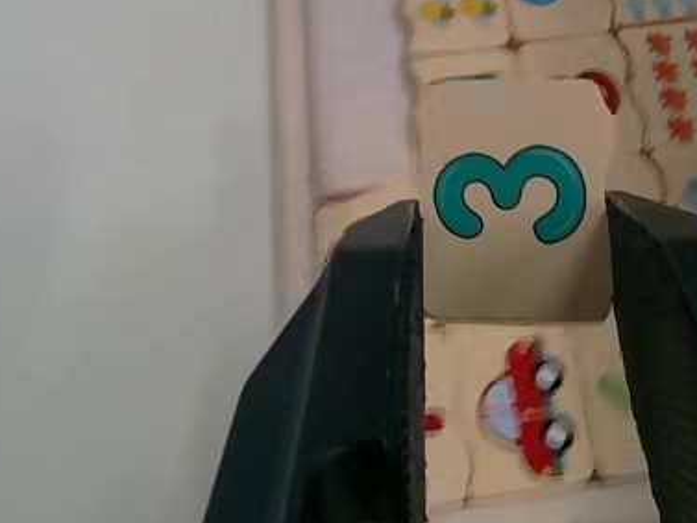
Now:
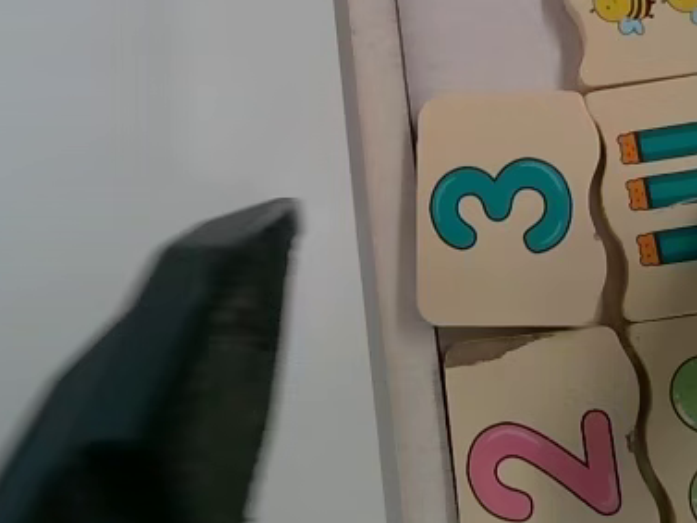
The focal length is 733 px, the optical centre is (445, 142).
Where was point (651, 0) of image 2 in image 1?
[453, 10]
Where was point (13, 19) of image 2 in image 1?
[61, 17]
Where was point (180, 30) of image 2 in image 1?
[170, 25]
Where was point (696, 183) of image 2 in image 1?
hidden
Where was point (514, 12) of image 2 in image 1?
[375, 17]
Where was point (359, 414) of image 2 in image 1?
[264, 242]
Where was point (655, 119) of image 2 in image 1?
[452, 73]
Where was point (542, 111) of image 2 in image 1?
[387, 68]
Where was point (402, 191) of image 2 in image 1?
[300, 113]
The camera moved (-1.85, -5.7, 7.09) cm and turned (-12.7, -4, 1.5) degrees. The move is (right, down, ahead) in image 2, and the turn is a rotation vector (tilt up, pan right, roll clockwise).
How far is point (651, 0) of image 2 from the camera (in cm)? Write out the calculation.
Match in image 1: (453, 10)
Lens distortion: small
Without the rotation = (453, 10) rotated by (12.7, 4, -1.5) degrees = (501, -169)
Parallax in y = -169 - 0 = -169 px
Pixels from centre = -169 - 142 = -311 px
Depth = (focal length * move down - pixels from centre * move ahead) / parallax = (733 * (-5.7) - (-311) * 7.09) / (-169) = (-4178.1 - (-2204.99)) / (-169) = -1973.11 / (-169) = 11.7 cm
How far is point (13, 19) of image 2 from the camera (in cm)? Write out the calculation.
Match in image 1: (61, 17)
Lens distortion: small
Without the rotation = (61, 17) rotated by (12.7, 4, -1.5) degrees = (97, -142)
Parallax in y = -142 - 19 = -161 px
Pixels from centre = -142 - 142 = -284 px
Depth = (focal length * move down - pixels from centre * move ahead) / parallax = (733 * (-5.7) - (-284) * 7.09) / (-161) = (-4178.1 - (-2013.56)) / (-161) = -2164.54 / (-161) = 13.4 cm
